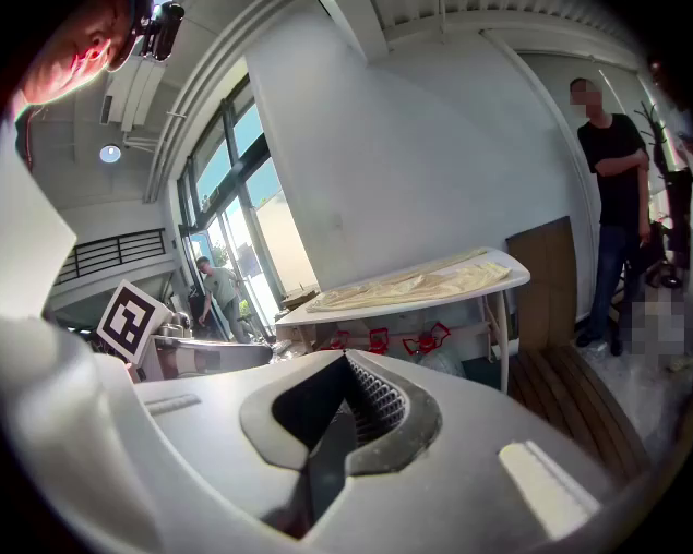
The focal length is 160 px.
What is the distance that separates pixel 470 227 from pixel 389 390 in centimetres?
119.8

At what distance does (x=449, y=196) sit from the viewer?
89.6 cm

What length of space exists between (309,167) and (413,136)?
33.08 inches

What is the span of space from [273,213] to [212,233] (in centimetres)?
176.5

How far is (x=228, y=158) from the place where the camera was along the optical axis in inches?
74.39

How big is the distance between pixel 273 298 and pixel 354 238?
1.563m

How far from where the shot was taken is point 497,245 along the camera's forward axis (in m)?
0.848

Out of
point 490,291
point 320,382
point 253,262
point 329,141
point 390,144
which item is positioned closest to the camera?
point 320,382

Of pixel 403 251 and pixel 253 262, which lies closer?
pixel 403 251

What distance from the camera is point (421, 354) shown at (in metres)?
0.641

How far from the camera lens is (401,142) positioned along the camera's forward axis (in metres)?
0.900

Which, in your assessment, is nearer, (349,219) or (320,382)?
(320,382)

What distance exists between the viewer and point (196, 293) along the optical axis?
102.05 inches

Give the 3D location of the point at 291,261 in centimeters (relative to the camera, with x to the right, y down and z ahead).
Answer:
(-66.9, -19.3, 195.7)

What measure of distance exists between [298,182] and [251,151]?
1217mm

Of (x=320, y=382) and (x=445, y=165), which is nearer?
(x=320, y=382)

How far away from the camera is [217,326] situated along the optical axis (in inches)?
106.90

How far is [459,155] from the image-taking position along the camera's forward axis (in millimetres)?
784

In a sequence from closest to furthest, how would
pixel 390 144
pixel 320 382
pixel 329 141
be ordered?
pixel 320 382, pixel 390 144, pixel 329 141

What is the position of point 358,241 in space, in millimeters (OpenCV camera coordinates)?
(91, -269, 1227)

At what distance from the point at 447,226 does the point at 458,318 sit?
1.935 ft

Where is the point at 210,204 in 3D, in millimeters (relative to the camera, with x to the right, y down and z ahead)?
(-2411, -1269, 2269)

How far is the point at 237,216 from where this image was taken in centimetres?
214.7
